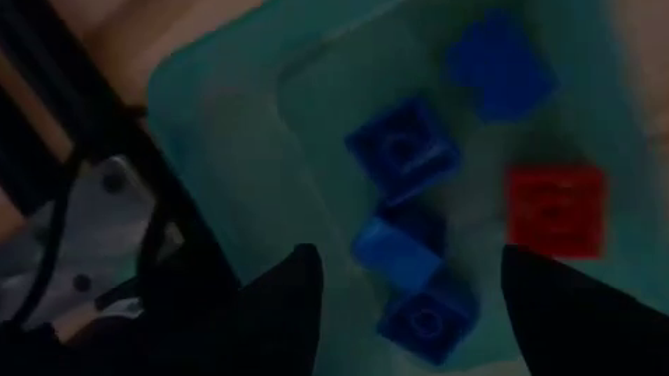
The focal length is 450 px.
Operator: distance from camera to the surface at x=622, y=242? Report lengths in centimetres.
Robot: The surface at x=622, y=242 sits about 17.9 centimetres away.
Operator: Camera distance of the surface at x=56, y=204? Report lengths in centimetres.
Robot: Looks like 20.2 centimetres.
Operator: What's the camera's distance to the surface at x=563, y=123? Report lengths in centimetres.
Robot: About 17.0 centimetres from the camera.
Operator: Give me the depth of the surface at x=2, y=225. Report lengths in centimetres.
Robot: It's roughly 26.1 centimetres from the lens.
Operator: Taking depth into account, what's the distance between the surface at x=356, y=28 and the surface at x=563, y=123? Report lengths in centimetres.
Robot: I'd say 9.0 centimetres.
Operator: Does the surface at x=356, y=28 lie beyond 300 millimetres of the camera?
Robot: no
